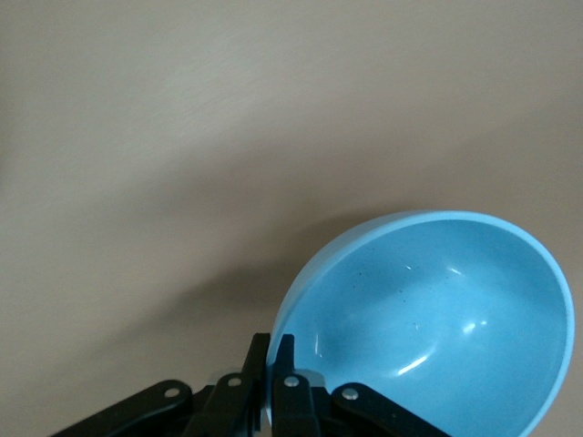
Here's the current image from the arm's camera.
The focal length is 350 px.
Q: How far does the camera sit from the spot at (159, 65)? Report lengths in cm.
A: About 18.7 centimeters.
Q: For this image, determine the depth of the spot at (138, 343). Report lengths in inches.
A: About 8.7 inches.
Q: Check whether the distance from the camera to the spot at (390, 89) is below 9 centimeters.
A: No.
